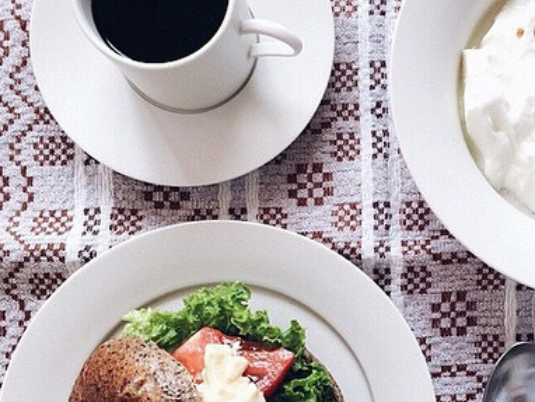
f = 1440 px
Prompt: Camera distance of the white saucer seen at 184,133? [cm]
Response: Approximately 73.2cm

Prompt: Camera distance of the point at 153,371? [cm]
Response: Approximately 65.5cm

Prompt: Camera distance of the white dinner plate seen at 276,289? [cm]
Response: Approximately 72.9cm

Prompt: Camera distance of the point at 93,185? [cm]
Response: Approximately 74.9cm

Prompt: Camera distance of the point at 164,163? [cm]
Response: Approximately 73.1cm

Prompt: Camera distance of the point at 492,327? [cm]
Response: Approximately 74.5cm

